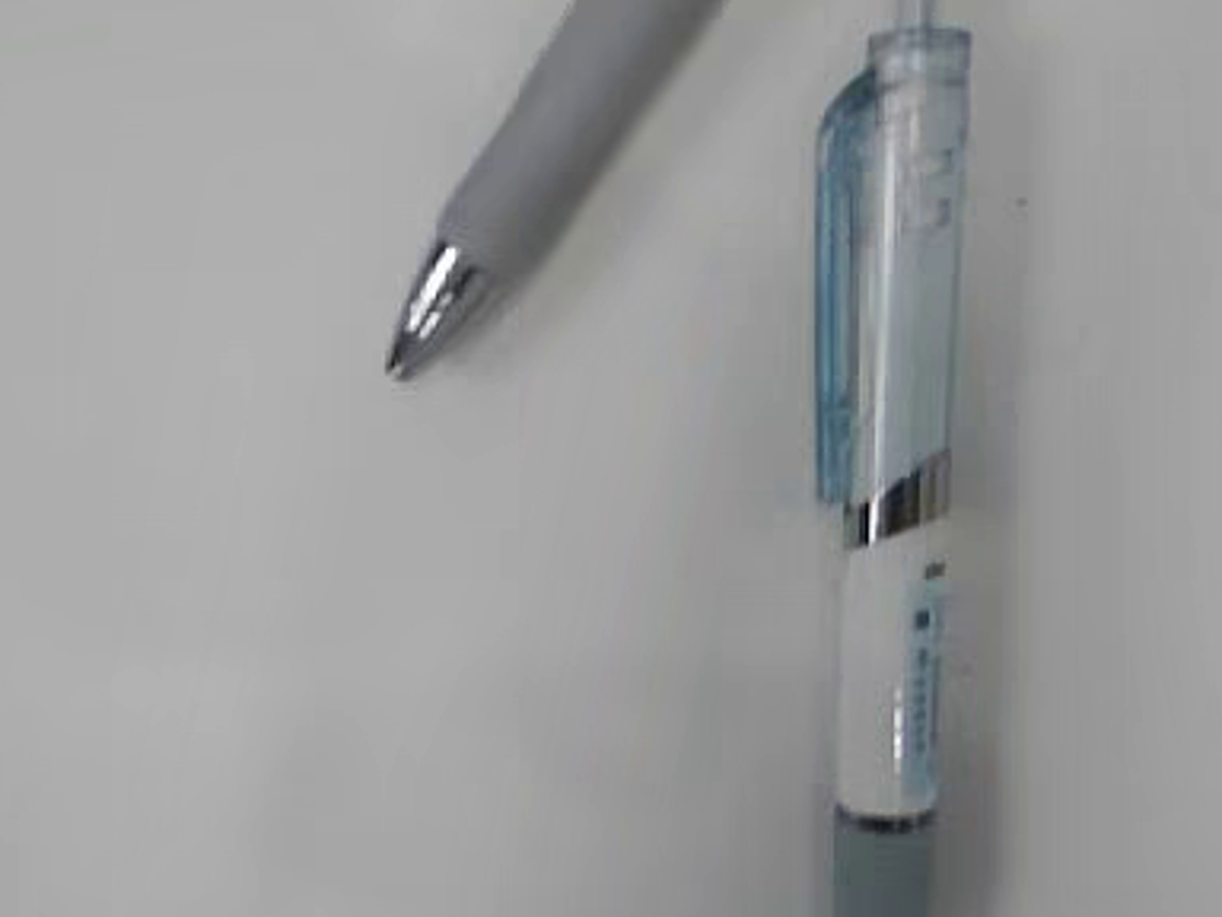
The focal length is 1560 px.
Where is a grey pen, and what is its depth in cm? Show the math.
Pixel: (555, 173)
Edge pixels: (500, 129), (587, 187)
Size in pixels = √((587 − 500)² + (187 − 129)²) = 105 px
Real size ≈ 1.1 cm
Distance from the camera = focal length × real size ÷ size in pixels = 1560 × 1.1 ÷ 105 = 16.3 cm
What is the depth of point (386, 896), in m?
0.201
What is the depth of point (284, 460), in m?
0.189
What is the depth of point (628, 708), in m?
0.192
